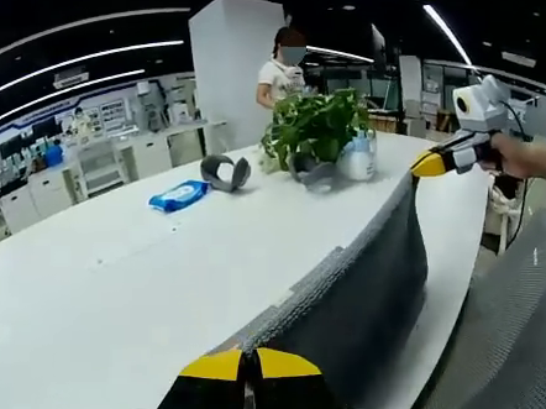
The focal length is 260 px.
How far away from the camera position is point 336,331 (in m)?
0.174

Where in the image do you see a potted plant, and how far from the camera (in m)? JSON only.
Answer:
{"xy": [315, 152], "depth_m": 0.797}

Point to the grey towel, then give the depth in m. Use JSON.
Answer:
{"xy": [348, 300], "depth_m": 0.186}

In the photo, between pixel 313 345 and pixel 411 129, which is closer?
pixel 313 345

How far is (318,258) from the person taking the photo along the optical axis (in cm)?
46.1

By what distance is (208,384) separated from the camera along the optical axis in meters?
0.070

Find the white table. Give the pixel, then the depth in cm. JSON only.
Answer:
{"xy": [120, 300], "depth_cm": 37.6}

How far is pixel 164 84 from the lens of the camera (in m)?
5.440

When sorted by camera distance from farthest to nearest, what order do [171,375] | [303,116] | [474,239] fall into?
1. [303,116]
2. [474,239]
3. [171,375]

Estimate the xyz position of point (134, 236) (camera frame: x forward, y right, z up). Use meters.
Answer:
(0.584, -0.346, -0.074)

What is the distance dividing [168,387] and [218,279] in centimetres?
20.9

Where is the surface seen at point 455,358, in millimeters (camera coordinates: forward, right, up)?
(238, 248, -194)

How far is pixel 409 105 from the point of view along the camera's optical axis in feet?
9.744

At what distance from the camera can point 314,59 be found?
5174 millimetres

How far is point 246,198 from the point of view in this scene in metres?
0.745

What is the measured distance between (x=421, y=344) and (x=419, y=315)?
5.2 centimetres

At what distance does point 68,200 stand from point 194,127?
5.700 feet

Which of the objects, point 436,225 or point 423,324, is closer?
point 423,324

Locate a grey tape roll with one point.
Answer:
(225, 171)

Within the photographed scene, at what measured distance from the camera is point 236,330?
32.2cm

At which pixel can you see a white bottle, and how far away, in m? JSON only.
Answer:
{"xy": [358, 161], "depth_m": 0.782}

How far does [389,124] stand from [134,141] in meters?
2.711
